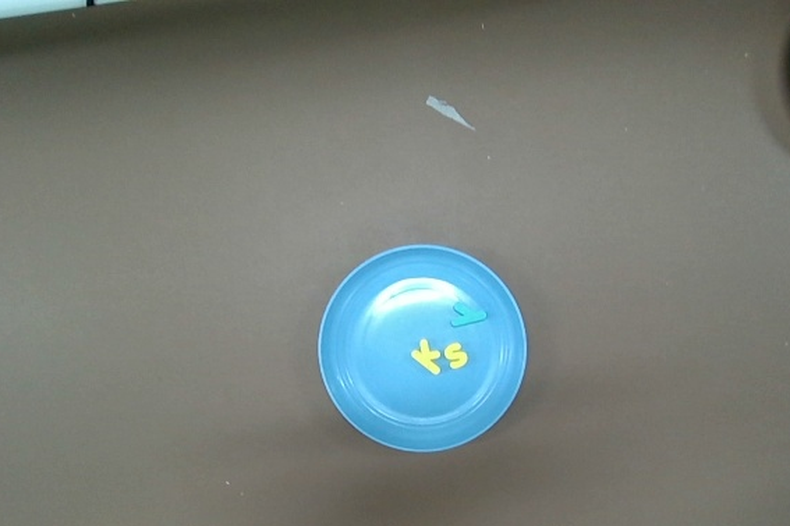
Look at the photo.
width across the blue plate at [424, 340]: 196 millimetres
the blue plate at [424, 340] depth: 530 millimetres
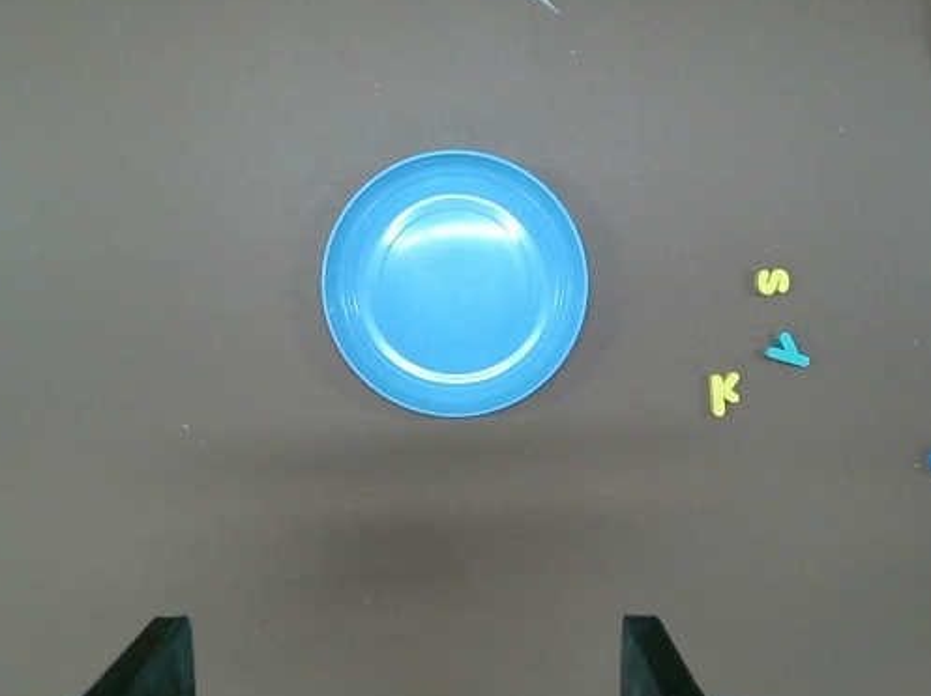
the blue plate at [456, 261] depth: 555 millimetres
